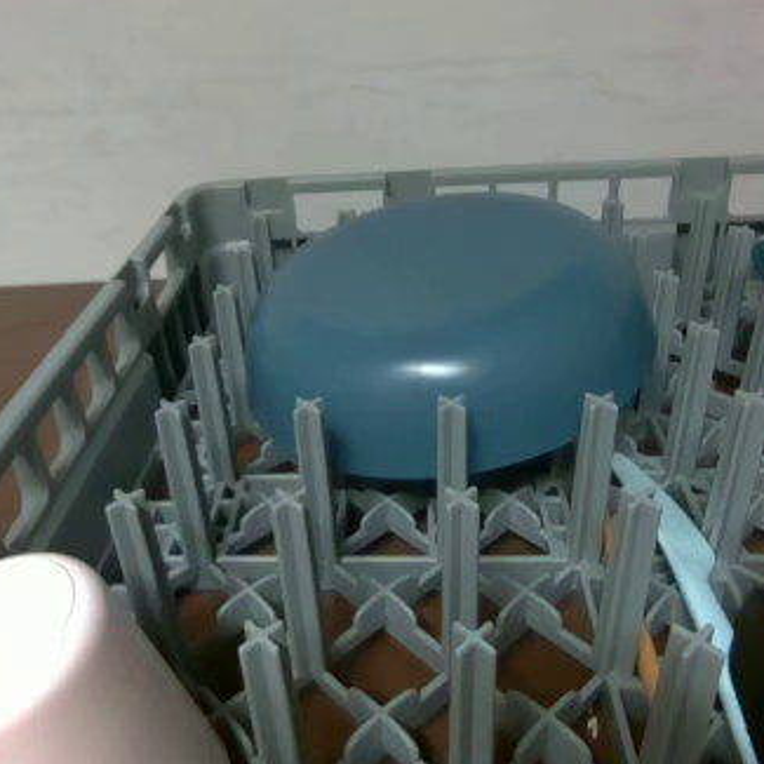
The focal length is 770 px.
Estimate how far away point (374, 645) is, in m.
0.292
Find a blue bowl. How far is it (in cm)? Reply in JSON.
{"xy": [468, 295], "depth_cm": 31.9}
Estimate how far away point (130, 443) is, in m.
0.364
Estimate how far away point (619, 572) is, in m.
0.242
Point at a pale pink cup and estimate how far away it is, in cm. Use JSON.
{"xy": [76, 720], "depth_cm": 17.2}
